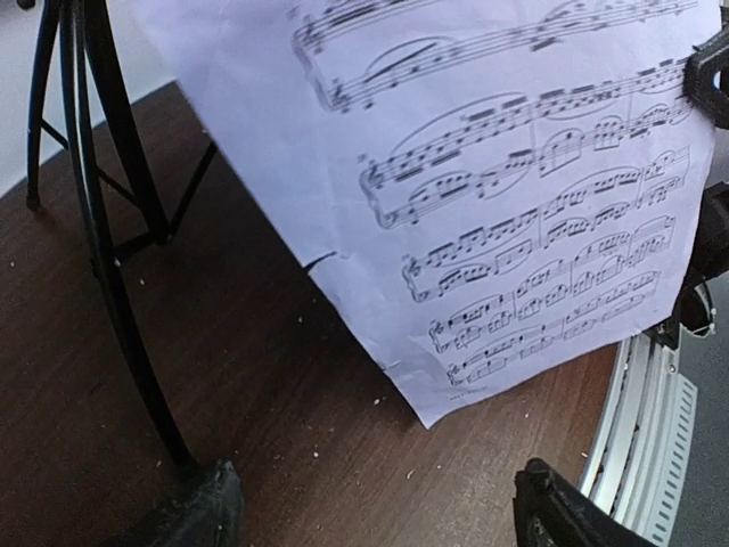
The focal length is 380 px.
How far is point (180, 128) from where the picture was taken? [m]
0.423
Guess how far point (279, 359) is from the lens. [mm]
289
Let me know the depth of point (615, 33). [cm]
9.2
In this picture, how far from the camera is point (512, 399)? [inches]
11.7
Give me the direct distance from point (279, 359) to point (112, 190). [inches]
11.1
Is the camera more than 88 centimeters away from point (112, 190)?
Nope
